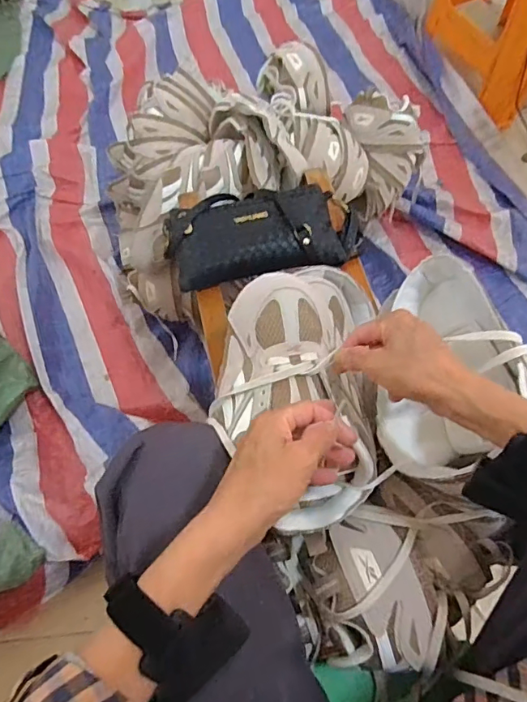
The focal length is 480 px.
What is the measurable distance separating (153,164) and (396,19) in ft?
3.38

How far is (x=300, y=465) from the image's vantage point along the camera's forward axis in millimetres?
320

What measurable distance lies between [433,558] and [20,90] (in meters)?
1.45

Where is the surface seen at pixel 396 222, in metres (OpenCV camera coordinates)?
(0.288, -0.279, 1.047)

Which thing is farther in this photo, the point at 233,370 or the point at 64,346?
the point at 64,346

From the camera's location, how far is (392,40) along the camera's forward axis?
133.5 centimetres

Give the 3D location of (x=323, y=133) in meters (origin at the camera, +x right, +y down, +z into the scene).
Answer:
(0.098, -0.360, 0.797)

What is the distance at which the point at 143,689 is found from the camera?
0.828 ft

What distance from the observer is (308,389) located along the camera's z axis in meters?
0.43

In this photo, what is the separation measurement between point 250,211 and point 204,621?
0.46 meters

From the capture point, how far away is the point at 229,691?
0.35 meters

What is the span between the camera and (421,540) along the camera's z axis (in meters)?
0.44

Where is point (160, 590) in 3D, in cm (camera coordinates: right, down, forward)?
(-5.7, 13.2, 26.6)

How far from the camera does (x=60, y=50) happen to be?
1.35m

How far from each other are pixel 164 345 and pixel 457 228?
25.95 inches

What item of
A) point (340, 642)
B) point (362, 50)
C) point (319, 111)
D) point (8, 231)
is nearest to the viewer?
point (340, 642)

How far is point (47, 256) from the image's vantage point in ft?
3.39

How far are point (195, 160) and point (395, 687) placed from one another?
71.5 cm

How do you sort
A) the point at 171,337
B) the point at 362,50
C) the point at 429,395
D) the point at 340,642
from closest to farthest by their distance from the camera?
the point at 429,395 < the point at 340,642 < the point at 171,337 < the point at 362,50

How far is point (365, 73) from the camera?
4.221 feet

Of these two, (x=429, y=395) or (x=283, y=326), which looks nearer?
(x=429, y=395)

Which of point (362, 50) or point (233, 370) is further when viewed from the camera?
point (362, 50)

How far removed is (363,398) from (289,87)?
0.60 meters
